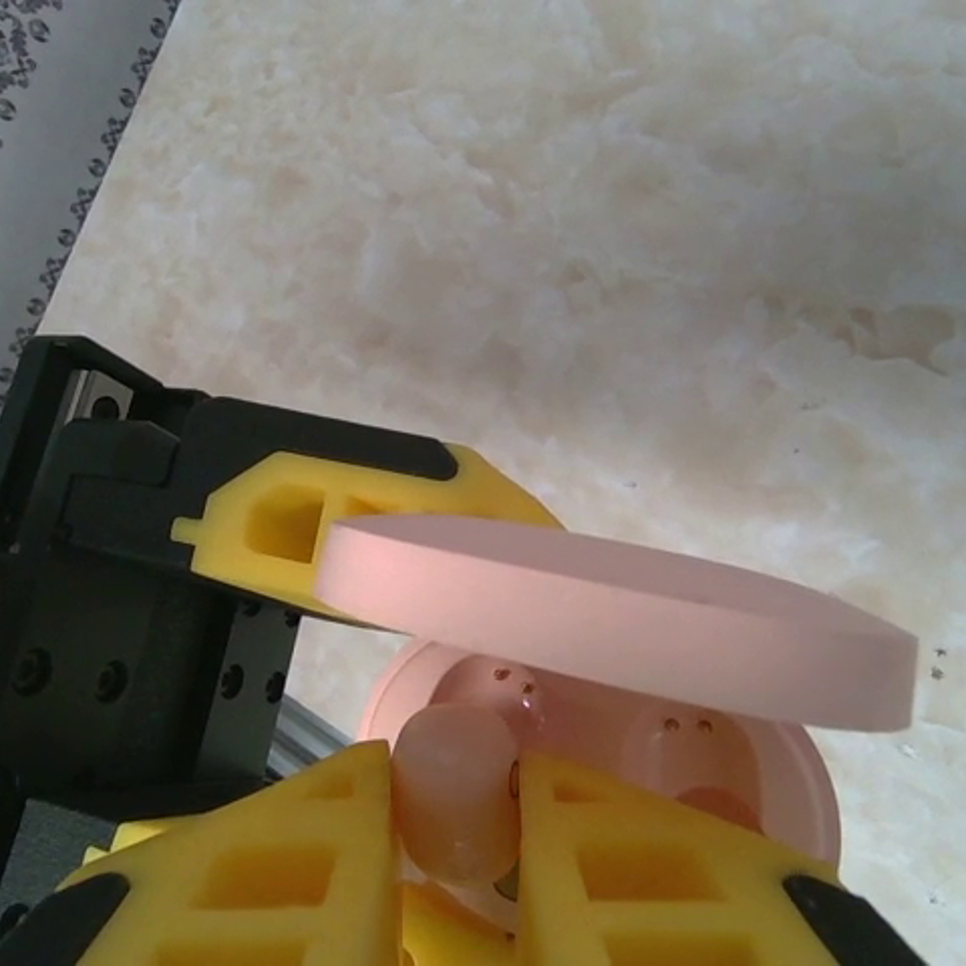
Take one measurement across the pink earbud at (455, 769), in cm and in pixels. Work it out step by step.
Actual size ≈ 1.9 cm
Endpoints: (455, 705), (455, 884)
Apparent size = 884 - 705 = 179 px
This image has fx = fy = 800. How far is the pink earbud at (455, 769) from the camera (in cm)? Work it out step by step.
Depth = focal length × actual size / apparent size = 800 × 1.9 / 179 = 8.5 cm
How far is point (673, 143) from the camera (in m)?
0.38
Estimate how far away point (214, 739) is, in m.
0.14
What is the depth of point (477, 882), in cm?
8.6
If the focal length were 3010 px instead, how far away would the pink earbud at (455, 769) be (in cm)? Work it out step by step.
Depth = focal length × actual size / apparent size = 3010 × 1.9 / 179 = 31.9 cm
